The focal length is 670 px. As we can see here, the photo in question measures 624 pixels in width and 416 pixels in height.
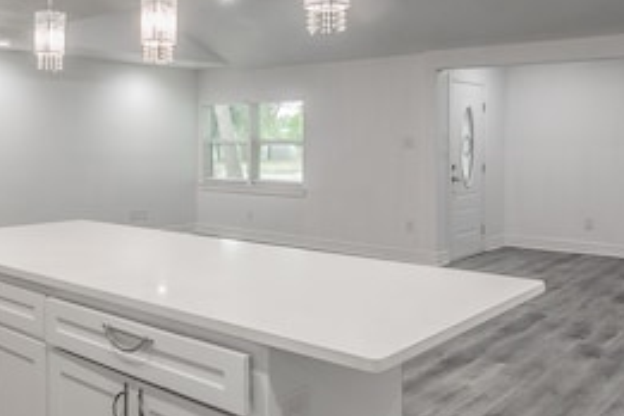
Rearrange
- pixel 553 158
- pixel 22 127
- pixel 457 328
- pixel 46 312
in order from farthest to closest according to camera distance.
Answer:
pixel 553 158, pixel 22 127, pixel 46 312, pixel 457 328

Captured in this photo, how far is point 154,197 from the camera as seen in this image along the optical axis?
29.4ft

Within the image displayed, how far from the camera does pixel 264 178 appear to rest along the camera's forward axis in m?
9.08

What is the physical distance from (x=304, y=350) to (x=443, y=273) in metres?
0.94

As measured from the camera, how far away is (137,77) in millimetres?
8542

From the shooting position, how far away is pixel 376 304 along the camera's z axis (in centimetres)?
195

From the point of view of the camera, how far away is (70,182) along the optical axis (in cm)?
786

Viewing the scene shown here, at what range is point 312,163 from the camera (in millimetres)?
8546

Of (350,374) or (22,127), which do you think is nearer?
(350,374)

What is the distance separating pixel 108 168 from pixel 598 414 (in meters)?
6.30

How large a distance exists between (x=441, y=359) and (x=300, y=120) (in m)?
4.81

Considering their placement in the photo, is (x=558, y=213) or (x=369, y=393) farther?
(x=558, y=213)

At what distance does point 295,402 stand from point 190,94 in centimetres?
809

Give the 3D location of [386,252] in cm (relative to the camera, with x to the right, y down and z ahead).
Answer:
(78, 47, 799)

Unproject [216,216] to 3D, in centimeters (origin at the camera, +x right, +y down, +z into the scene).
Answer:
(-142, 9, 947)

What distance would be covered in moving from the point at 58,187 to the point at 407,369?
5164mm

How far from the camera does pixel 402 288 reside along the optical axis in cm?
216

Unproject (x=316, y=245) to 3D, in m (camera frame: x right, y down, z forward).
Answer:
(-0.01, 0.43, 8.53)

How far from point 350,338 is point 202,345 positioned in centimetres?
41

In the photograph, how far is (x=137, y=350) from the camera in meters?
1.93

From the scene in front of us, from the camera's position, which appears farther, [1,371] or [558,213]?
[558,213]

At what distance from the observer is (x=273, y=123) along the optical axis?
8.95 metres

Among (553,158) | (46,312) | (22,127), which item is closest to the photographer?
(46,312)
